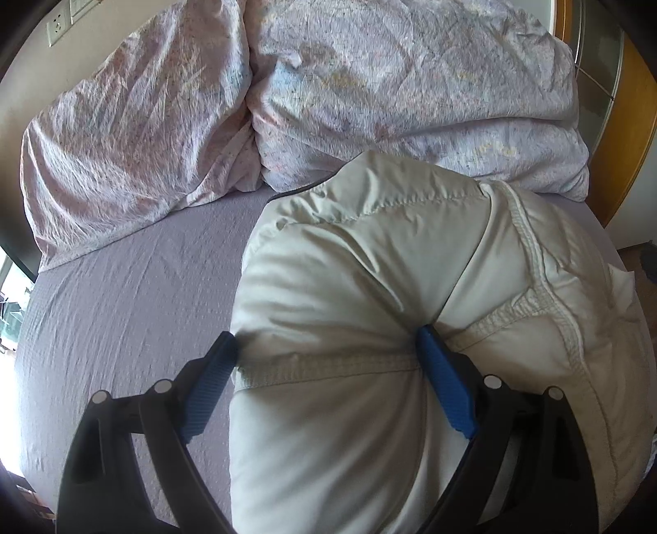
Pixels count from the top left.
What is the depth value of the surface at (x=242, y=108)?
25.9 cm.
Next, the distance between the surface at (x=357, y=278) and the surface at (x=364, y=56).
27.0 cm.
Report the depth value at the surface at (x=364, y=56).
21.0 cm.
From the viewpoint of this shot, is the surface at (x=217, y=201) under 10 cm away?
No.
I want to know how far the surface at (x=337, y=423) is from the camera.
8.3 cm.
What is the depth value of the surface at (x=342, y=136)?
27.0 cm.
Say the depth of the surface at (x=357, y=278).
10.9 cm.
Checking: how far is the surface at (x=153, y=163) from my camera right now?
24.7 cm.
